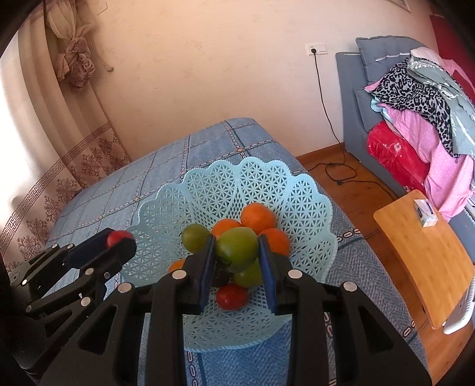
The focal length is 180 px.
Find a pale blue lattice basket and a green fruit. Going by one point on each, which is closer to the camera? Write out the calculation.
Pale blue lattice basket: at (213, 193), depth ≈ 24.4 cm
Green fruit: at (193, 235), depth ≈ 18.3 cm
Compare the depths: 18.3 < 24.4
Closer: green fruit
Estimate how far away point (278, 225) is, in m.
0.19
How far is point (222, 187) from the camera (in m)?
0.24
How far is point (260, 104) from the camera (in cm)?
112.6
